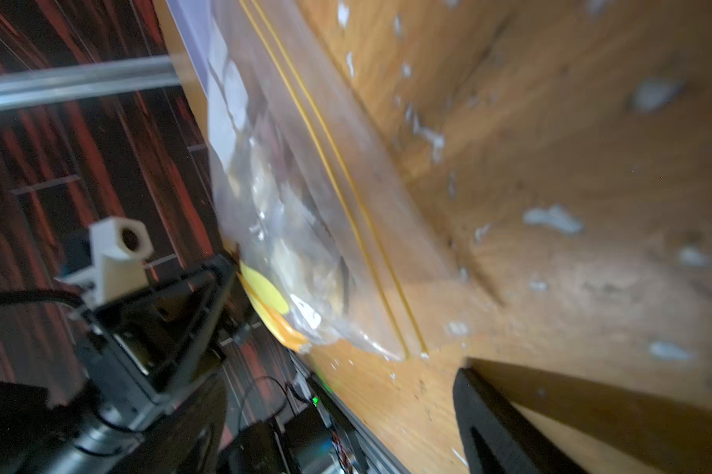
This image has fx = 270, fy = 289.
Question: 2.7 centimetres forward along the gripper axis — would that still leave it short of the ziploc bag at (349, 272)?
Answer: yes

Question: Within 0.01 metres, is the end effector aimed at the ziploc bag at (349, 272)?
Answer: no

